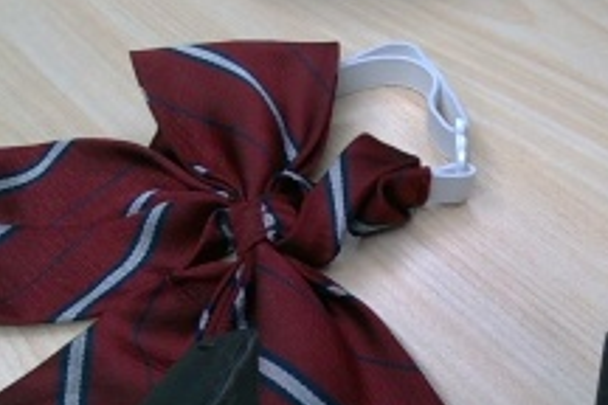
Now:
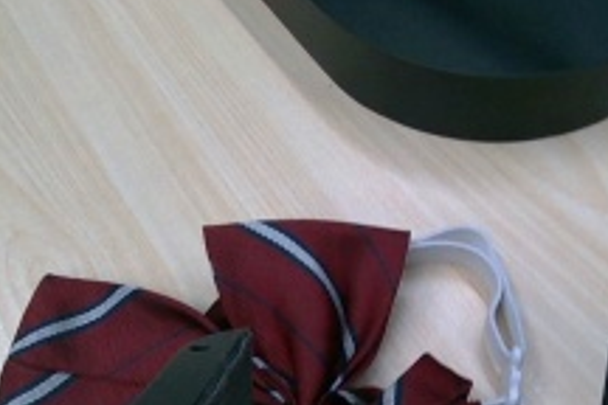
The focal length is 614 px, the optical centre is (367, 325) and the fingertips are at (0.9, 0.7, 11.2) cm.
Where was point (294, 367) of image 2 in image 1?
[237, 165]
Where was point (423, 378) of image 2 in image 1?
[365, 151]
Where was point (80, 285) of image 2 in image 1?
[16, 151]
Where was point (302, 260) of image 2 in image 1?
[235, 72]
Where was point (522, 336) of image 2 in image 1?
[463, 114]
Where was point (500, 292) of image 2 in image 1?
[436, 86]
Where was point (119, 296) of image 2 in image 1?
[58, 149]
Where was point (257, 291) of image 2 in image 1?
[194, 107]
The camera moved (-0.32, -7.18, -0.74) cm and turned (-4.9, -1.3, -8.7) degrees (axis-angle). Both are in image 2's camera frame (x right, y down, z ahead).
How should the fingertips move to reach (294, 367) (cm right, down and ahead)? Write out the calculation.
Match in image 1: (237, 165)
Lens distortion: small
Corrected for the turn = (237, 165) rotated by (4.9, 1.3, 8.7) degrees = (278, 91)
Parallax in y = 91 - 367 = -276 px
Pixels from centre = 91 - 325 = -234 px
Depth = (focal length * move down - pixels from centre * move ahead) / parallax = (614 * (-7.18) - (-234) * (-0.74)) / (-276) = (-4408.52 - 173.16) / (-276) = -4581.68 / (-276) = 16.6 cm
Right of the camera = (x - centre x) * depth / focal length = (294 - 367) * 16.6 / 614 = -2.0 cm
Down from the camera = (y - centre y) * depth / focal length = (367 - 325) * 16.6 / 614 = 1.1 cm
Offset = (right, down, depth) - fingertips = (-2.0, 1.1, 16.6) - (0.9, 0.7, 11.2) = (-2.9, 0.4, 5.4) cm
Is that point where the fingertips would close? no
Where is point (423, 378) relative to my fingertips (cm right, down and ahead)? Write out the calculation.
Match in image 1: (365, 151)
Lens distortion: small
Corrected for the turn = (365, 151) rotated by (4.9, 1.3, 8.7) degrees = (410, 96)
Parallax in y = 96 - 378 = -282 px
Pixels from centre = 96 - 325 = -229 px
Depth = (focal length * move down - pixels from centre * move ahead) / parallax = (614 * (-7.18) - (-229) * (-0.74)) / (-282) = (-4408.52 - 169.46) / (-282) = -4577.98 / (-282) = 16.2 cm
Right of the camera = (x - centre x) * depth / focal length = (423 - 367) * 16.2 / 614 = 1.5 cm
Down from the camera = (y - centre y) * depth / focal length = (378 - 325) * 16.2 / 614 = 1.4 cm
Offset = (right, down, depth) - fingertips = (1.5, 1.4, 16.2) - (0.9, 0.7, 11.2) = (0.6, 0.7, 5.0) cm
Is that point where the fingertips would close? no
